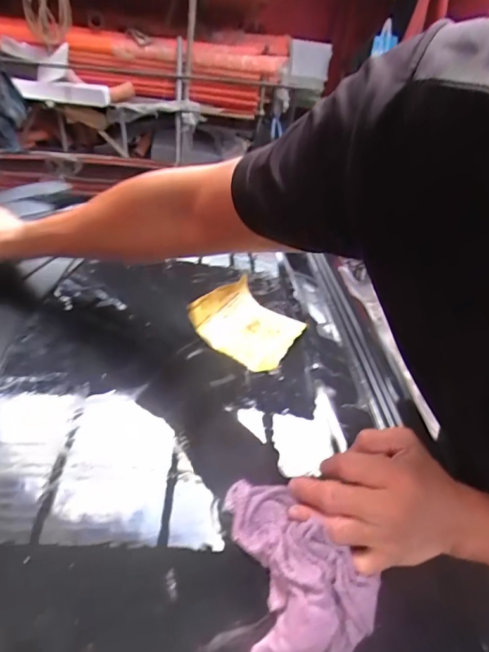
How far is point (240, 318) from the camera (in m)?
0.531
